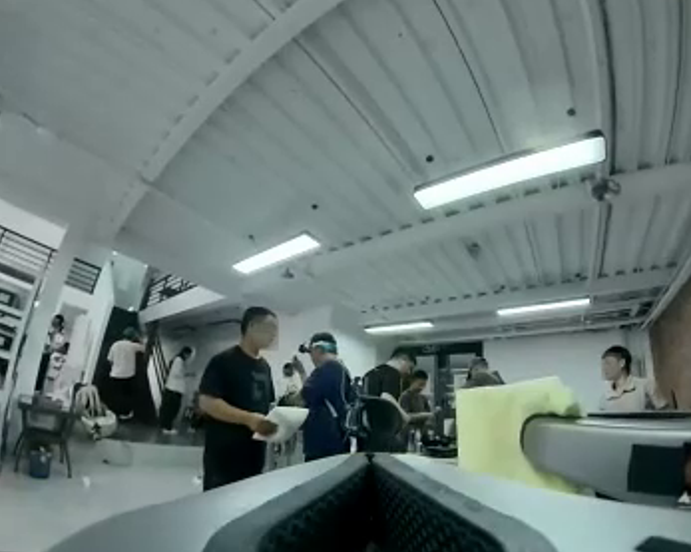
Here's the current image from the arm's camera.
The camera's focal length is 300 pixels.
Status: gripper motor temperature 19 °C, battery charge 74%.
Question: How much further from the lens than the ribbed white ceiling @ 230,44 is the point at 457,236, in feet? Tell me briefly.
Answer: About 4.2 ft further away.

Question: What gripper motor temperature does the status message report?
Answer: The reported gripper motor temperature is 19 °C.

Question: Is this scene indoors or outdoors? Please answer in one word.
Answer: Indoors

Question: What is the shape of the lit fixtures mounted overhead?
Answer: Long and rectangular.

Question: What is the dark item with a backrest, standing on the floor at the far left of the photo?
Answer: It is a chair.

